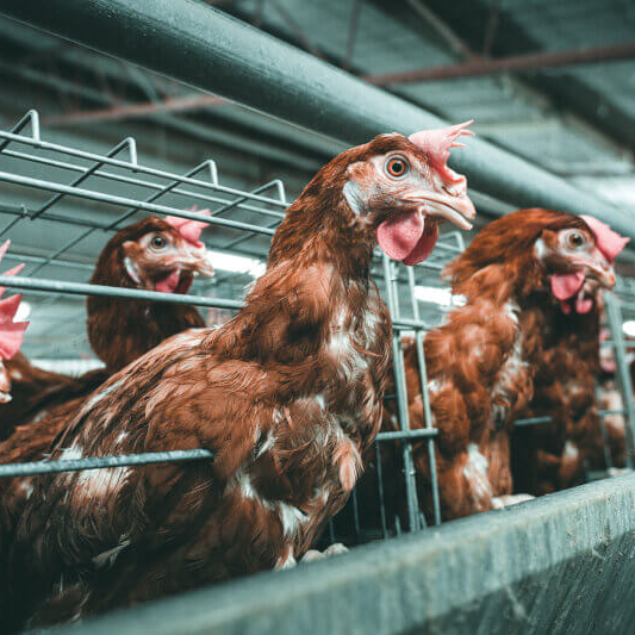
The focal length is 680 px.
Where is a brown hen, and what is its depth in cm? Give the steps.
Location: (244, 403)
Opposite edges: (55, 621), (459, 128)
Span in the image = √((459 - 55)² + (621 - 128)²) = 637 px
Actual span ≈ 33.0 cm
Depth = focal length × actual span / span in the image = 680 × 33.0 / 637 = 35.2 cm
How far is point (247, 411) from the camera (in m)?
0.33
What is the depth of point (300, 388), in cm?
34.9
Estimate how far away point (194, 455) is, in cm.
31.7
